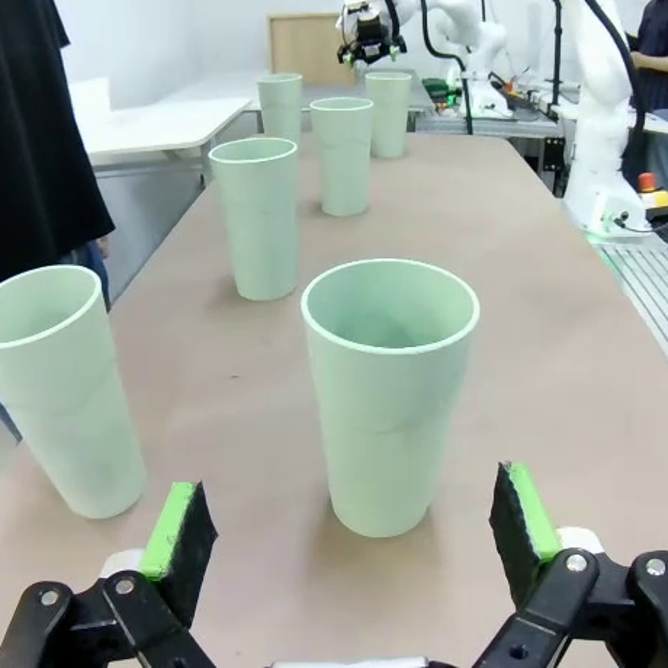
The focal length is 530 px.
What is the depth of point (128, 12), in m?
2.186
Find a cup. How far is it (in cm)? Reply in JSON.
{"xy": [389, 323], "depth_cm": 30.6}
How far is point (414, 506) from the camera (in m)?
0.305
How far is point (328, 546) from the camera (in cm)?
32.0
